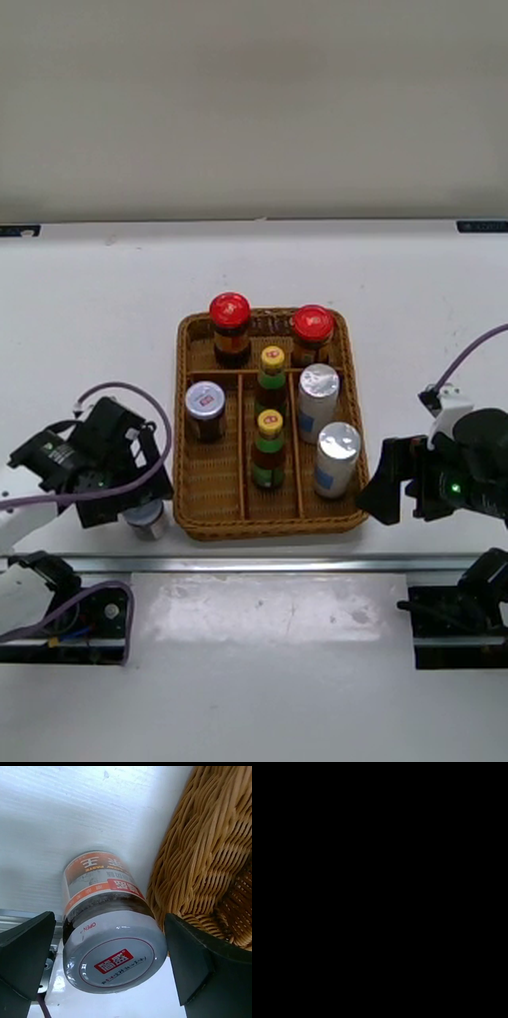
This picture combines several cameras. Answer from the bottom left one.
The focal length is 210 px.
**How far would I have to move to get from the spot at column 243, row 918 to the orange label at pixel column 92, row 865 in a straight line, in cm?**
about 15.9 centimeters

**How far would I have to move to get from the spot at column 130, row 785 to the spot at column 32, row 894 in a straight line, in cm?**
about 12.4 centimeters

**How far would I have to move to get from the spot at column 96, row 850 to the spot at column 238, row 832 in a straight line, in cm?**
about 13.1 centimeters

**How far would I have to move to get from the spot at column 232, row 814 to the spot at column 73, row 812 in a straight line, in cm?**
about 10.7 centimeters

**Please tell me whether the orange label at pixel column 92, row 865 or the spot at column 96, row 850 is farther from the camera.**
the spot at column 96, row 850

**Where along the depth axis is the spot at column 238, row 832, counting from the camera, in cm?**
about 19.3 centimeters

